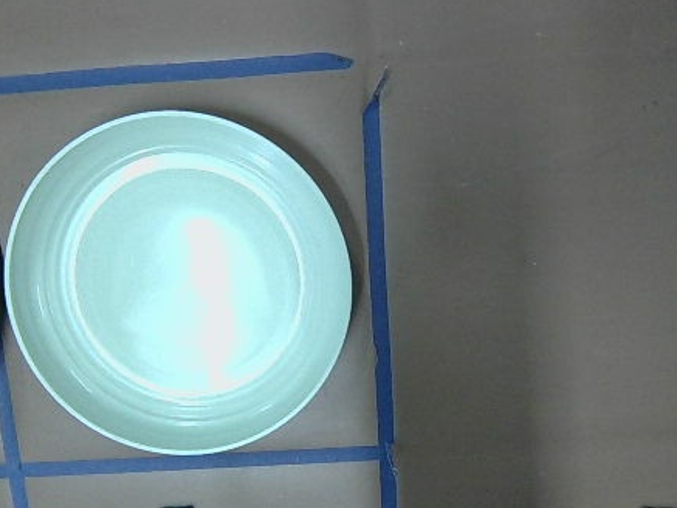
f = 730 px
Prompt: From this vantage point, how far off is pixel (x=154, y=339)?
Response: Pixel (x=154, y=339) has a depth from the camera of 0.432 metres.

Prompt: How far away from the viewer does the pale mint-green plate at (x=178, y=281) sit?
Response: The camera is separated from the pale mint-green plate at (x=178, y=281) by 0.426 metres.

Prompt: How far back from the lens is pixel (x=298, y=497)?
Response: From the lens, pixel (x=298, y=497) is about 0.455 metres away.

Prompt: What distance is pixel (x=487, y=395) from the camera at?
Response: The camera depth at pixel (x=487, y=395) is 0.440 metres.

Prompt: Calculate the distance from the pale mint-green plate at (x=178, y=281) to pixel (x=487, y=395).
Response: The pale mint-green plate at (x=178, y=281) and pixel (x=487, y=395) sit about 0.198 metres from each other.

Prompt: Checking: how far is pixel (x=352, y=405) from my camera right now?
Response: The distance from the camera to pixel (x=352, y=405) is 0.443 metres.

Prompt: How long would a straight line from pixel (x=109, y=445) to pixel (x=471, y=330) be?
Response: Measured in 3D, the distance from pixel (x=109, y=445) to pixel (x=471, y=330) is 0.237 metres.

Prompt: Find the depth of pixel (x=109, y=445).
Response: From where the picture was taken, pixel (x=109, y=445) is about 0.453 metres away.

